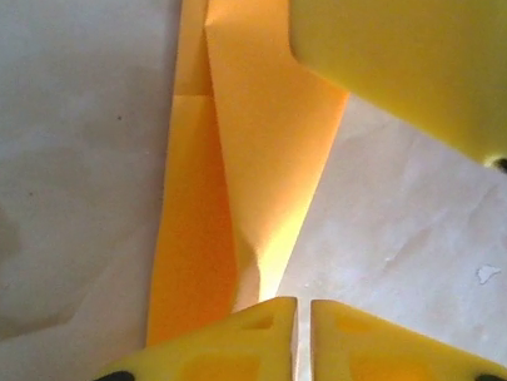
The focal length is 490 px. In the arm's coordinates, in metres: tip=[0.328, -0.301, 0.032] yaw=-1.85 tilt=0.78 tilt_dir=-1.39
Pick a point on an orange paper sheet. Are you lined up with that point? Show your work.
Orange paper sheet: at (254, 119)
Spot straight below the gripper: (262, 298)
Offset right in the image ≈ -0.003 m
Offset up in the image ≈ 0.038 m
Image right, in the arm's axes = (cos(yaw), sin(yaw)) = (cos(-1.85), sin(-1.85)) = (-0.276, -0.961)
Image up, in the arm's axes = (-sin(yaw), cos(yaw)) = (0.961, -0.276)
Move = offset right * image right + offset up * image up = -0.003 * (-0.276, -0.961) + 0.038 * (0.961, -0.276) = (0.037, -0.008) m
Target = tip + move = (0.328, -0.301) + (0.037, -0.008) = (0.365, -0.309) m
Distance to move = sqrt(0.037^2 + (-0.008)^2) = 0.038 m
Lined up (within 0.02 m)? 0.038 >= 0.02, so no
